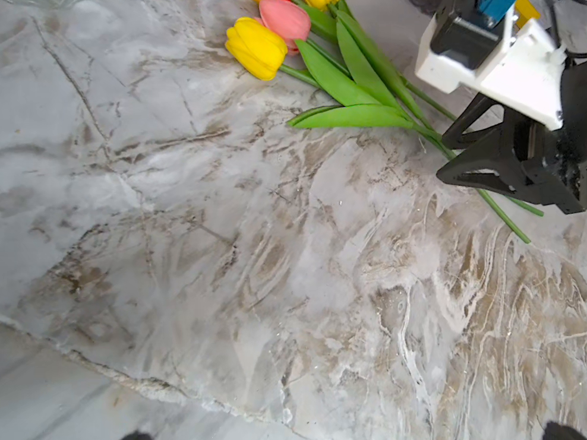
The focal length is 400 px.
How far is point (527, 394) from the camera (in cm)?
34.5
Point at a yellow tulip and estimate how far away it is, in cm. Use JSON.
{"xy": [259, 49], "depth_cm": 29.6}
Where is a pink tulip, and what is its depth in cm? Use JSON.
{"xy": [283, 17], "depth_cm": 30.4}
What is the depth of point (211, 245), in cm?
26.6
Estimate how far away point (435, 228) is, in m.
0.352
